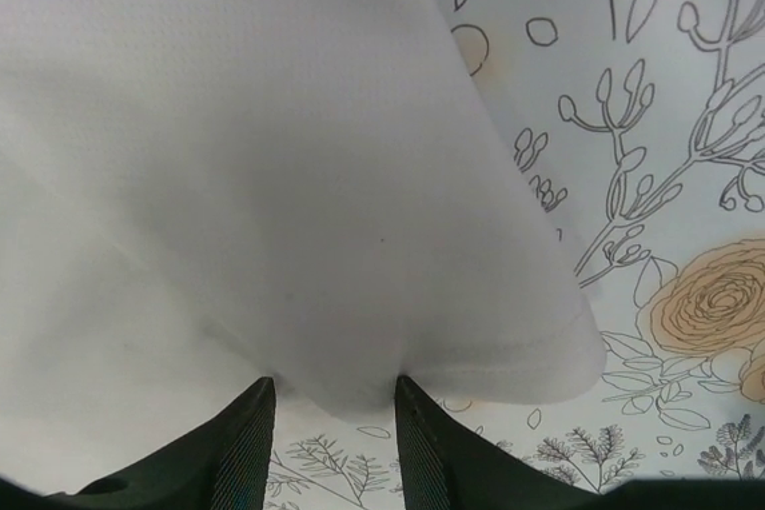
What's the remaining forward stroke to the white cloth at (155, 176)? About 10 mm.
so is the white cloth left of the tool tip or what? Yes.
